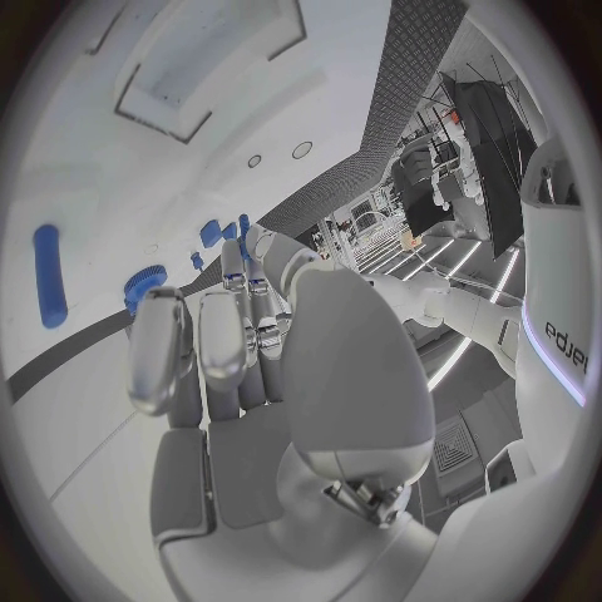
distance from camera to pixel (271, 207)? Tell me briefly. The depth of pixel (271, 207) is 23.5 centimeters.
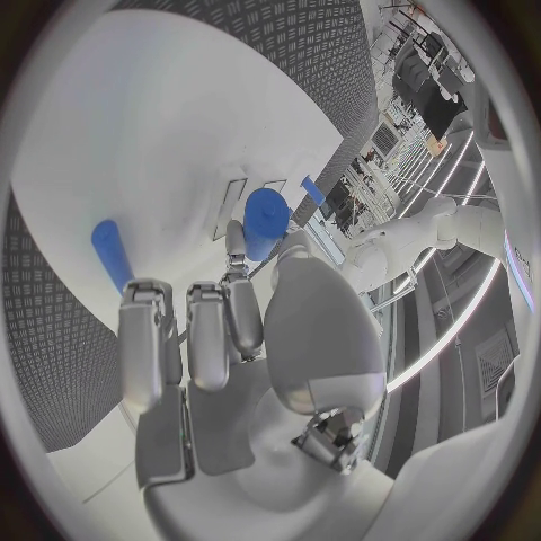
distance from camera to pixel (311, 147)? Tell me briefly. The depth of pixel (311, 147) is 17.3 centimeters.
